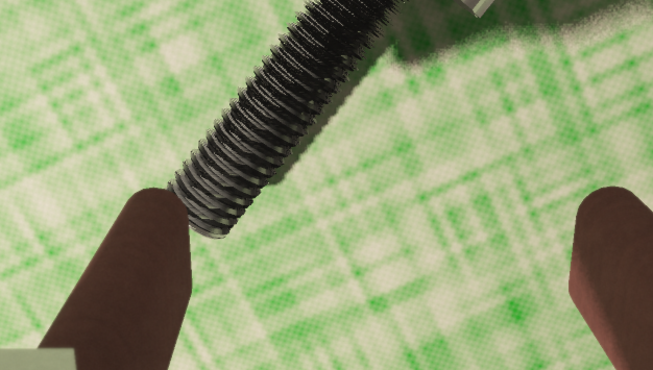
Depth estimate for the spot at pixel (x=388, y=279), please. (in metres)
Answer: Approximately 0.228 m
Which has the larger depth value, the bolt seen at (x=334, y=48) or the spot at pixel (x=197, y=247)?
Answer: The spot at pixel (x=197, y=247)
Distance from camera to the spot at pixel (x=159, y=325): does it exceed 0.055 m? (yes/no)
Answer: Yes
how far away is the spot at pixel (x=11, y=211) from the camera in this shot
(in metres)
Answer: Approximately 0.217 m
